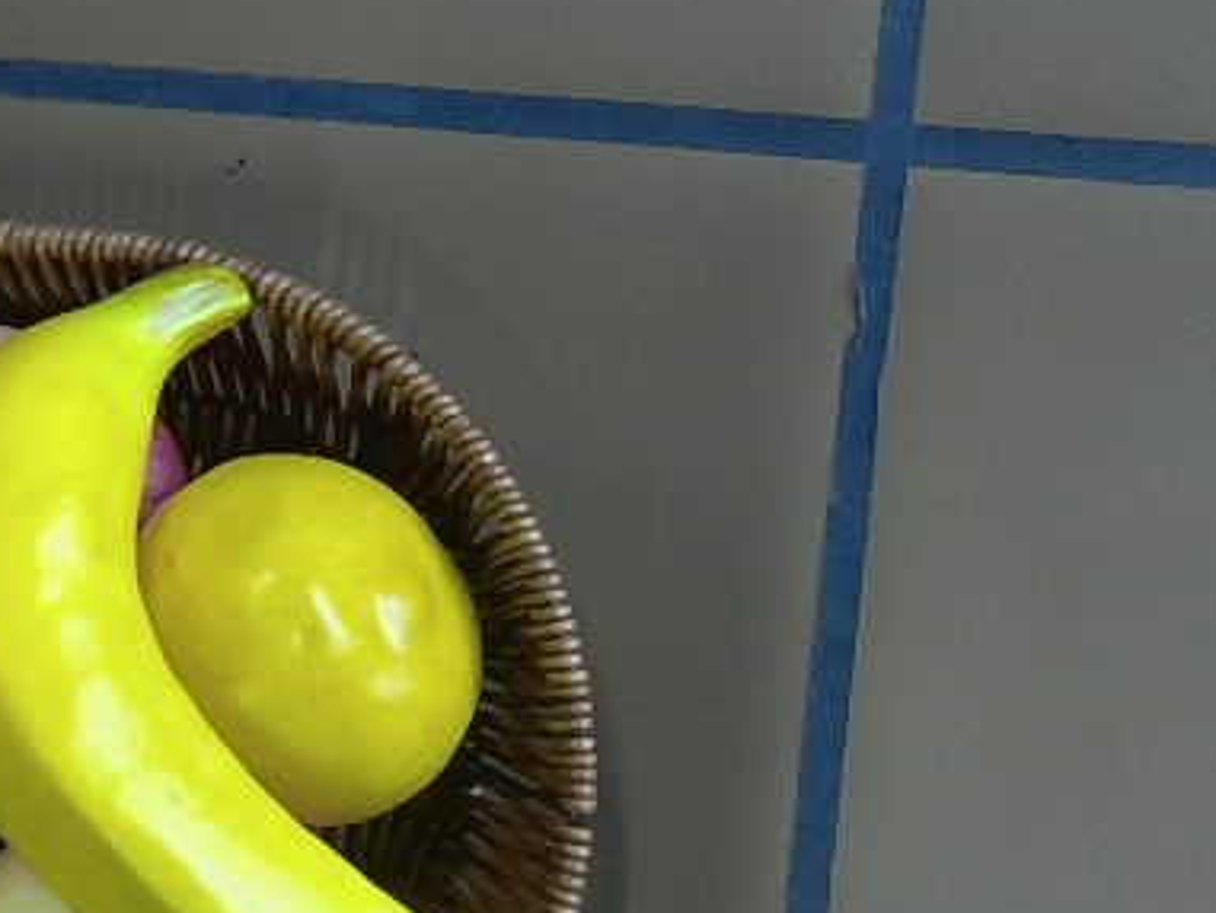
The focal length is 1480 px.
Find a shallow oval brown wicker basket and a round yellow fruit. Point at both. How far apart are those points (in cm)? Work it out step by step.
Shallow oval brown wicker basket: at (489, 850), depth ~ 33.3 cm
Round yellow fruit: at (311, 608), depth ~ 27.9 cm
Difference across the image ~ 6.4 cm
Depth difference = 33.3 - 27.9 = 5.4 cm
Total distance = sqrt(difference across the image**2 + depth difference**2) = sqrt(6.4**2 + 5.4**2) = 8.4 cm
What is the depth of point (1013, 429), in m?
0.34
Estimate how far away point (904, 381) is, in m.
0.34
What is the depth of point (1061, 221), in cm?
34.0
